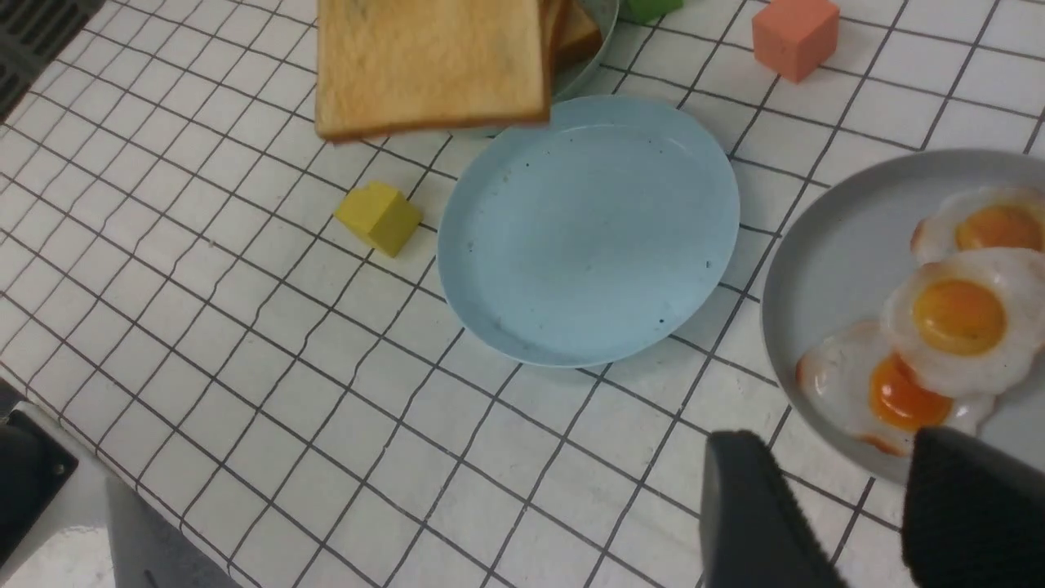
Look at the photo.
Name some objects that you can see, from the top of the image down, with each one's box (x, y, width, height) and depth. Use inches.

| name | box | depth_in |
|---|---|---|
| orange cube | [752, 0, 88, 82] | 17.2 |
| toast slice | [315, 0, 235, 142] | 13.8 |
| toast slice | [553, 0, 50, 74] | 20.1 |
| light blue plate | [438, 96, 301, 271] | 18.2 |
| gray plate | [762, 149, 283, 334] | 15.8 |
| yellow block | [334, 181, 88, 76] | 19.0 |
| fried egg | [910, 187, 135, 77] | 14.9 |
| fried egg | [881, 248, 164, 150] | 13.9 |
| fried egg | [796, 321, 199, 135] | 14.5 |

